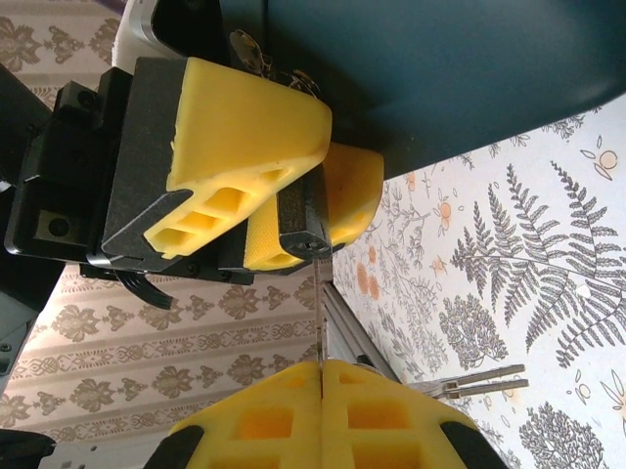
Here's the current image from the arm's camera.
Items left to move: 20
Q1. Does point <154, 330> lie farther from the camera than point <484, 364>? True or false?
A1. true

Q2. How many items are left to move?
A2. 20 items

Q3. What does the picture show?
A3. Yellow robot gripper fingers work above a table with a fern-patterned cover, next to a dark teal container and patterned wallpaper.

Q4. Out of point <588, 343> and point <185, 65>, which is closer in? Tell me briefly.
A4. Point <185, 65>, it seems.

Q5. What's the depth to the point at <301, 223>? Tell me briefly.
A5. I'd say 0.096 m.

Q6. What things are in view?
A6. Yellow gripper fingers, black robot parts, a dark teal container, a metal utensil, a plant-print table cover, patterned wallpaper

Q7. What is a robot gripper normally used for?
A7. It is used to grasp, hold and move objects.

